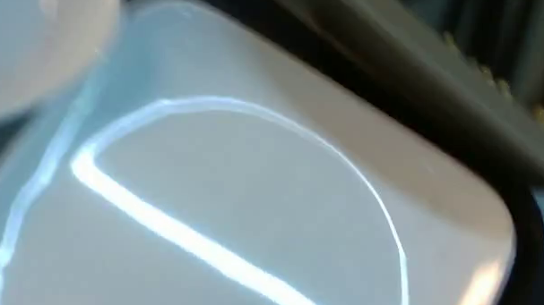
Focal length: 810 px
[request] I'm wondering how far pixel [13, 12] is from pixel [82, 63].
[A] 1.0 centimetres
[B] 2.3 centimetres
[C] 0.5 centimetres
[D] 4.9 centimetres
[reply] [D]
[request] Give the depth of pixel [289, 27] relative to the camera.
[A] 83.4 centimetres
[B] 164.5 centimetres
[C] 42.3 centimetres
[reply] [C]
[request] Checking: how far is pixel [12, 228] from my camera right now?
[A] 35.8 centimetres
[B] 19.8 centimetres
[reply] [A]
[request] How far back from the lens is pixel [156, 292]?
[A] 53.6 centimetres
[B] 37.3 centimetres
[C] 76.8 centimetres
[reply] [B]
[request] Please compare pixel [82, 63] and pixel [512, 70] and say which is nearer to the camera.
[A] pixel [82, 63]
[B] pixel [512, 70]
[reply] [A]
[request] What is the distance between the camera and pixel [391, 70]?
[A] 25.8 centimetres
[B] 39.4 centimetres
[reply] [B]
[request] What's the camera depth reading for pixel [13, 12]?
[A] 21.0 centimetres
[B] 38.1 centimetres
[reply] [B]
